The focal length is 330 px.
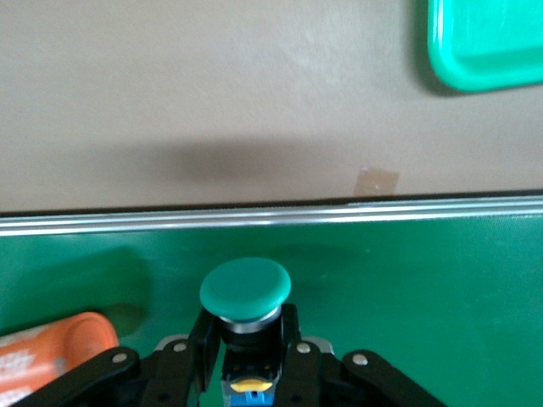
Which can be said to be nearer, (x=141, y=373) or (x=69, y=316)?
(x=141, y=373)

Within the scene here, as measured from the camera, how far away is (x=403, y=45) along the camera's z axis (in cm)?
21.1

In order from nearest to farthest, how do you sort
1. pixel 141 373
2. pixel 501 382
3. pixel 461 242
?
1. pixel 141 373
2. pixel 461 242
3. pixel 501 382

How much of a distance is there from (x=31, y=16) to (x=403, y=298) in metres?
0.291

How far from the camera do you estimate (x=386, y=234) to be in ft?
0.582

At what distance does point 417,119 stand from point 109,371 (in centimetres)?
22.4

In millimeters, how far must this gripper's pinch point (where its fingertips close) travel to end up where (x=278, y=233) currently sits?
48

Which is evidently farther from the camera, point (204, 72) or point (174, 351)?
point (204, 72)

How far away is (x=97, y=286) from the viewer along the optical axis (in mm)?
189

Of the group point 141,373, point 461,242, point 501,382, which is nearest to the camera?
point 141,373

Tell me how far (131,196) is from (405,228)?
19.1cm

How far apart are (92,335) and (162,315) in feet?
0.137

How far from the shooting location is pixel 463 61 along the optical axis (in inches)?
8.03

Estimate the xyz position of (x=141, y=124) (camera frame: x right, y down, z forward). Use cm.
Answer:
(-9.3, -5.7, 22.9)

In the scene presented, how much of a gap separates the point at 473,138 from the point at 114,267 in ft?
0.816

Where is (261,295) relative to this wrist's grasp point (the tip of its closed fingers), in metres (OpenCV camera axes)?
(0.006, -0.024, -0.036)

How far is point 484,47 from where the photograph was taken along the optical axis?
21.1 cm

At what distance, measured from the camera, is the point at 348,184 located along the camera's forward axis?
0.240 metres

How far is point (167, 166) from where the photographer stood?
0.781 feet

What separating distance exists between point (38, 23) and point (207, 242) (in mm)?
183

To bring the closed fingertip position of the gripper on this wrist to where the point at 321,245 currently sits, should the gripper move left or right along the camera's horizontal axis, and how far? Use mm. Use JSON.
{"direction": "right", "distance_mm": 37}

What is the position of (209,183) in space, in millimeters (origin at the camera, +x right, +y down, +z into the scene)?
(-47, -16, 241)

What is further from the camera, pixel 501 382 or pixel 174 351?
pixel 501 382

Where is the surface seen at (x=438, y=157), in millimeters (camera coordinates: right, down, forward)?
(117, -34, 233)

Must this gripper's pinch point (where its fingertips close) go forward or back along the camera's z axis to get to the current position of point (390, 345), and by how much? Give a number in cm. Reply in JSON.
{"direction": "forward", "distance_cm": 3.5}

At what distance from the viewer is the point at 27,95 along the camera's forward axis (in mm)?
224

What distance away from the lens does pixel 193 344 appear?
0.392ft
